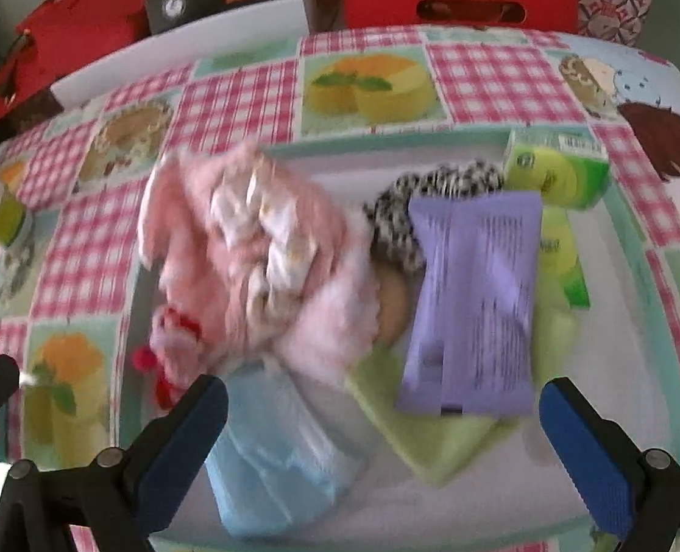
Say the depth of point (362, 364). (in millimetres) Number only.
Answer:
167
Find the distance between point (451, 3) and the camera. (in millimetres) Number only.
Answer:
368
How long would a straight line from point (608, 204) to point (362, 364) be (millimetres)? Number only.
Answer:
183
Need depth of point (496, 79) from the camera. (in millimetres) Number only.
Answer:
278
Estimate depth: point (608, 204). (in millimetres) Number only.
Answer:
191
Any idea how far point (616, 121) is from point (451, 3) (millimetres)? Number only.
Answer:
267
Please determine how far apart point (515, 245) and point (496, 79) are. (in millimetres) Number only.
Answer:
219
